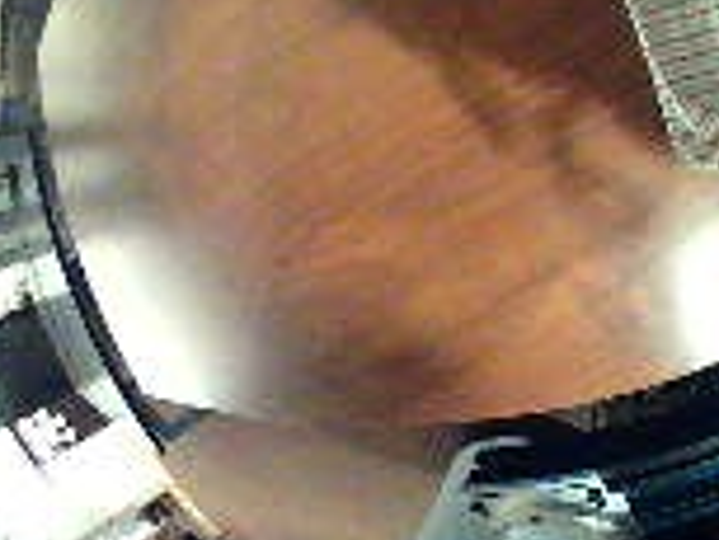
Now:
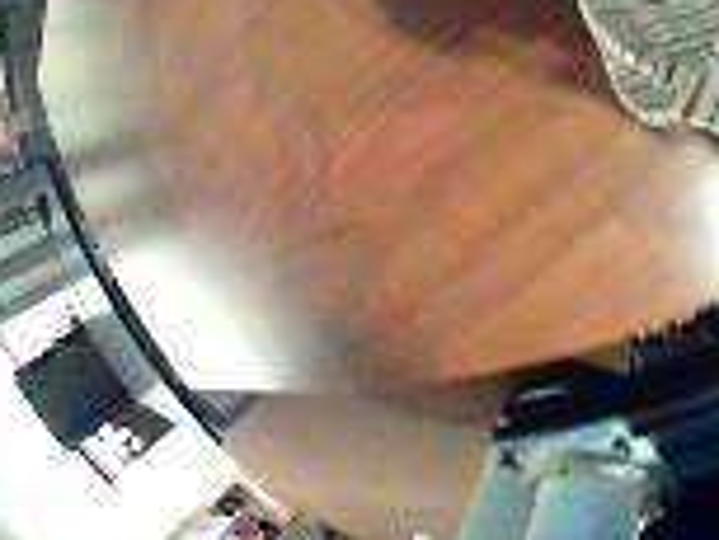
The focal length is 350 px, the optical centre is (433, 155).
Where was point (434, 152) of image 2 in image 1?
[457, 200]
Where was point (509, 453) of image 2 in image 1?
[479, 499]
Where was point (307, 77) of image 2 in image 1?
[337, 105]
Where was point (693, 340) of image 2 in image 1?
[665, 400]
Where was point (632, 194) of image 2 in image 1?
[638, 261]
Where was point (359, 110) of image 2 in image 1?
[386, 147]
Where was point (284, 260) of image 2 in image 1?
[274, 283]
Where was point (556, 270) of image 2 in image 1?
[558, 325]
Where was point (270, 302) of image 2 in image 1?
[249, 322]
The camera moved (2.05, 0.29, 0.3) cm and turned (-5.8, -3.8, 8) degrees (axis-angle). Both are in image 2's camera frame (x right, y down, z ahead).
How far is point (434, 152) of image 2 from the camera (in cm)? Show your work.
In image 1: (457, 200)
Lens distortion: small
Corrected for the turn = (457, 200) rotated by (5.8, 3.8, -8) degrees = (484, 159)
Disparity in x = 484 − 434 = 50 px
Pixels from centre = 484 − 433 = 51 px
Depth = (focal length × move right − pixels from centre × move ahead) / disparity = (350 × 2.05 − 51 × 0.3) / 50 = (717.5 − 15.3) / 50 = 702.2 / 50 = 14.0 cm
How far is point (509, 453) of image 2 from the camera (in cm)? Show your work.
In image 1: (479, 499)
Lens distortion: too large to triangulate
Depth by eye ≈ 24.5 cm
